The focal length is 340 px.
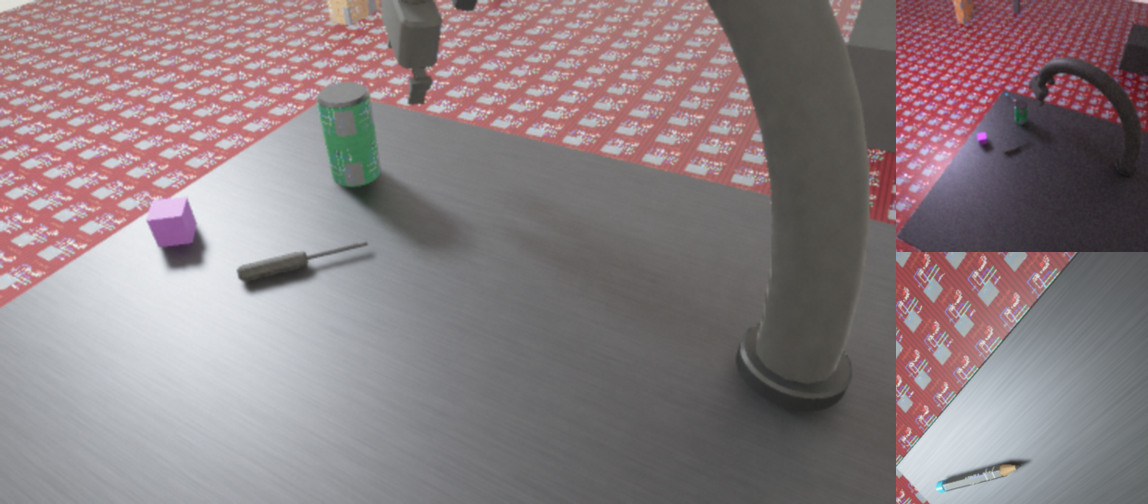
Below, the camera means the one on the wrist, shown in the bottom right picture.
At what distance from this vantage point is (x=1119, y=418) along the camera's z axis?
0.711 ft

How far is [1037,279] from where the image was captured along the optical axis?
1.21 m

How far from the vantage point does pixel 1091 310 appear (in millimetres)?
211

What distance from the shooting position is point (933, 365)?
61.00 inches

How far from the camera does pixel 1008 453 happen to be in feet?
0.90

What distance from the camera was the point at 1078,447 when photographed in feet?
0.78

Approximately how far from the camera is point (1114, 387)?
21.4 centimetres

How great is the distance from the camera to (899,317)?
157.4 centimetres
